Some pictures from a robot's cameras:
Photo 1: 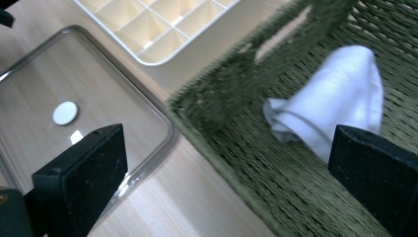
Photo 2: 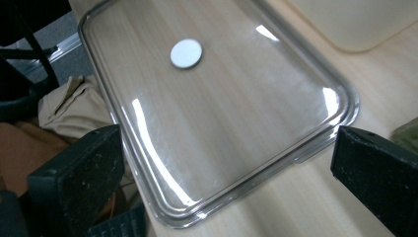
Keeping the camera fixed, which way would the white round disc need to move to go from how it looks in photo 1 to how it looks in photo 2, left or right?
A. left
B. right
B. right
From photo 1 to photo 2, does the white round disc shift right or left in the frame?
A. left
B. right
B. right
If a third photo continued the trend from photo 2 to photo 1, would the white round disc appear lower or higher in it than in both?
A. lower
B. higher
A. lower
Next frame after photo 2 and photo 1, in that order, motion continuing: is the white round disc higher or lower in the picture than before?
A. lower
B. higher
A. lower
